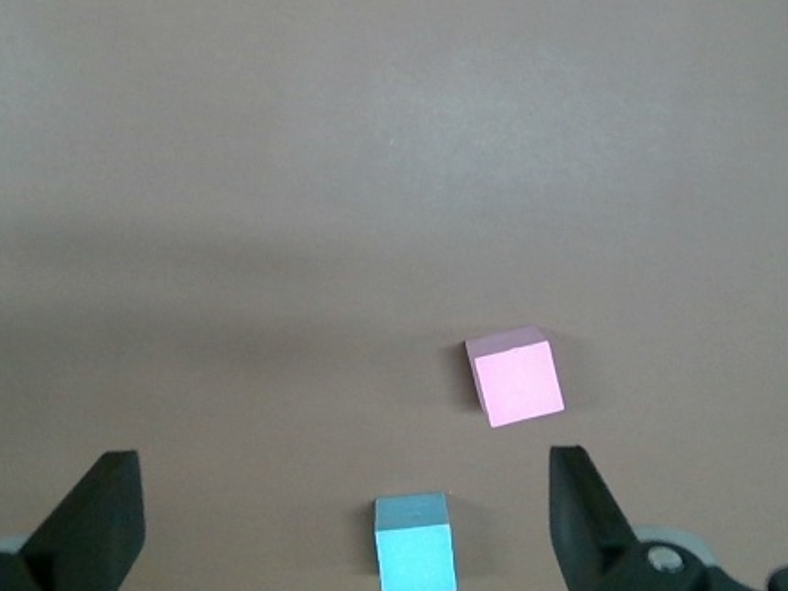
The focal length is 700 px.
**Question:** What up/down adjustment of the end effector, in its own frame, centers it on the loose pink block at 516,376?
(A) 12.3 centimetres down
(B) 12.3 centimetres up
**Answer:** A

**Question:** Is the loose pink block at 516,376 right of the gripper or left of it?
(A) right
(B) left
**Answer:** A

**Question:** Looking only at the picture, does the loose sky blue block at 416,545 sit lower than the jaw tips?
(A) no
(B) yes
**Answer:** B

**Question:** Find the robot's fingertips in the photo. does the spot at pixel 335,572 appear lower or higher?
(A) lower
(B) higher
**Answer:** A

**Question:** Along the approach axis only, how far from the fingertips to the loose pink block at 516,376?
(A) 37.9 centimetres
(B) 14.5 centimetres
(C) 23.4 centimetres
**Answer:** A

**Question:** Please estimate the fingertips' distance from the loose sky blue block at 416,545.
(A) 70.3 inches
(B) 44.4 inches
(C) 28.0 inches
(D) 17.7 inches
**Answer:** D

